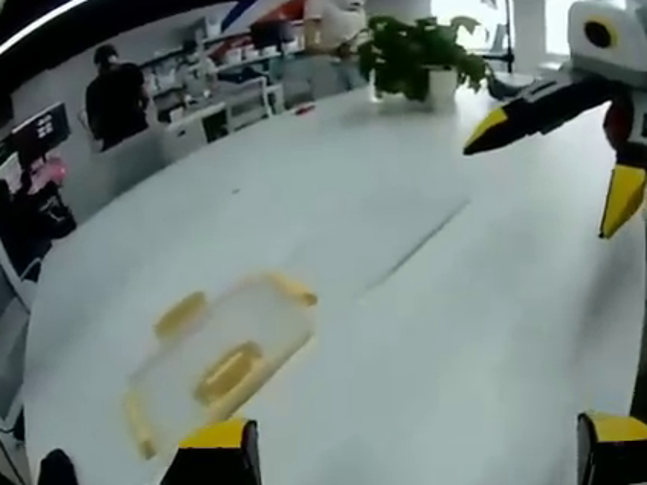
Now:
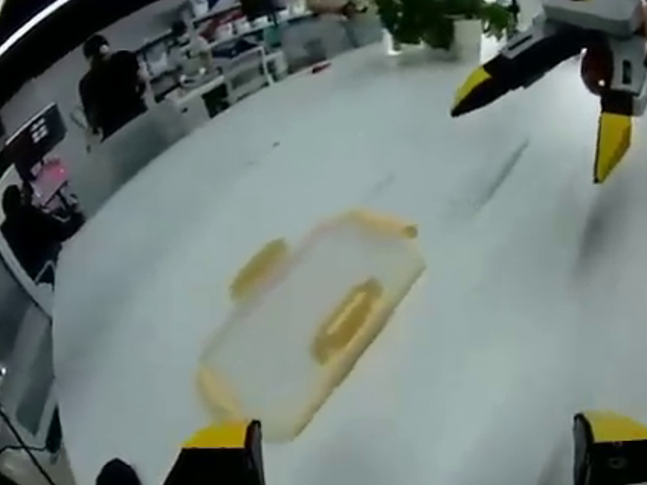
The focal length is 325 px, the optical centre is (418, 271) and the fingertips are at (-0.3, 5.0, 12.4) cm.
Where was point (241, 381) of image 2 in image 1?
[156, 410]
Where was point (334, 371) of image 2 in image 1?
[216, 414]
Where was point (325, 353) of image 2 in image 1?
[208, 398]
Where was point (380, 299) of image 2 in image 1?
[261, 359]
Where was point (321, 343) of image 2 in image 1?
[203, 390]
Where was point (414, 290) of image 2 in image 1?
[297, 354]
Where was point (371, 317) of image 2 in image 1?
[251, 374]
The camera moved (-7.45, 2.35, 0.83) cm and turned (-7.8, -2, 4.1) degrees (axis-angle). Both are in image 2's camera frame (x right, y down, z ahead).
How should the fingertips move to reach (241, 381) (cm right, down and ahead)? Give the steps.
Same point in image 1: (156, 410)
Lens distortion: too large to triangulate
Estimated depth ≈ 18.9 cm
Right of the camera ≈ -12.2 cm
Down from the camera ≈ 7.5 cm
Offset = (right, down, depth) - fingertips = (-12.2, 7.5, 18.9) - (-0.3, 5.0, 12.4) = (-11.9, 2.5, 6.5) cm
Is that point where the fingertips would close? no
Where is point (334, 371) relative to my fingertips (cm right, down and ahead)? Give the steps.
Same point in image 1: (216, 414)
Lens distortion: too large to triangulate
Estimated depth ≈ 18.0 cm
Right of the camera ≈ -4.9 cm
Down from the camera ≈ 5.9 cm
Offset = (right, down, depth) - fingertips = (-4.9, 5.9, 18.0) - (-0.3, 5.0, 12.4) = (-4.6, 0.9, 5.6) cm
Is that point where the fingertips would close? no
